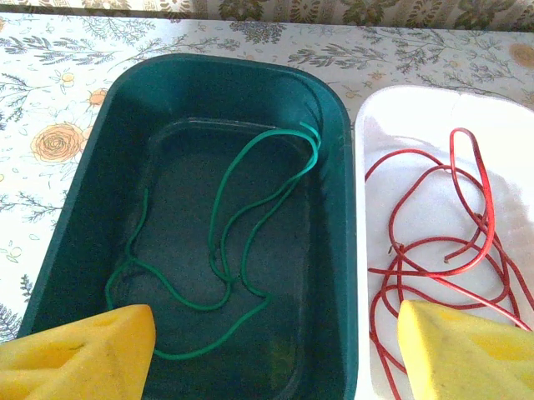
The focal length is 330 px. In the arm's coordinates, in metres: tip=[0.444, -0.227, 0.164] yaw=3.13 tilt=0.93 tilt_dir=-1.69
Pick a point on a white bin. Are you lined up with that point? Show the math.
White bin: pixel (417, 109)
Spot straight below the gripper: (248, 345)
Offset right in the image ~ 0.128 m
Offset up in the image ~ 0.166 m
Image right, in the arm's axes = (cos(yaw), sin(yaw)) = (cos(3.13), sin(3.13)) = (-1.000, 0.012)
Image up, in the arm's axes = (-sin(yaw), cos(yaw)) = (-0.012, -1.000)
Move = offset right * image right + offset up * image up = 0.128 * (-1.000, 0.012) + 0.166 * (-0.012, -1.000) = (-0.130, -0.164) m
Goal = tip + move = (0.444, -0.227) + (-0.130, -0.164) = (0.314, -0.391) m
Distance to move = sqrt((-0.130)**2 + (-0.164)**2) = 0.209 m
Lined up (within 0.02 m)? 0.209 >= 0.02, so no
